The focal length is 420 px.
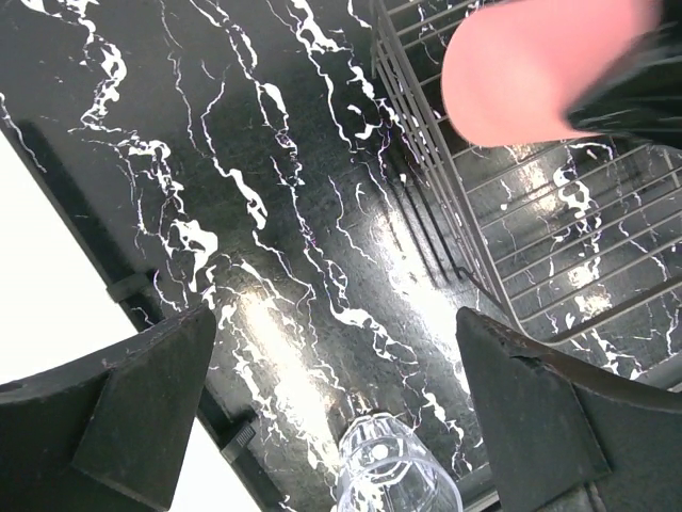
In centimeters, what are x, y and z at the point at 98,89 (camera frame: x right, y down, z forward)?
(-18.9, -13.2, 31.8)

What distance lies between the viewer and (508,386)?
0.105 m

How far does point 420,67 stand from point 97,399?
340 mm

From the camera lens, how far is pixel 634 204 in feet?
1.192

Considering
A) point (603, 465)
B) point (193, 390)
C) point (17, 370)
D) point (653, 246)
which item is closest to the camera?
point (603, 465)

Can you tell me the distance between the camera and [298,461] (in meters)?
0.351

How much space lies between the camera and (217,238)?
0.334m

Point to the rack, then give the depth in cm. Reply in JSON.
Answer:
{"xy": [533, 235], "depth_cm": 35.7}

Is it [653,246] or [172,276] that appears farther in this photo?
[653,246]

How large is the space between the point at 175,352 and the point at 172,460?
2.9 centimetres

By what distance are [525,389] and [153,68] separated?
345 mm

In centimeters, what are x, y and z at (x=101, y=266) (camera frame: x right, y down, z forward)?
(-17.8, 0.4, 30.5)

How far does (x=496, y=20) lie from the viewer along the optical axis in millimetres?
209

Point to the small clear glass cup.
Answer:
[394, 469]

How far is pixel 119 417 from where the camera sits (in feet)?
0.277

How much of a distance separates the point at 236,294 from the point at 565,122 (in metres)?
0.257

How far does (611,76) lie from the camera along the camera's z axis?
0.557 ft

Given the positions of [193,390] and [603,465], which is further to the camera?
[193,390]

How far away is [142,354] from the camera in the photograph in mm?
95
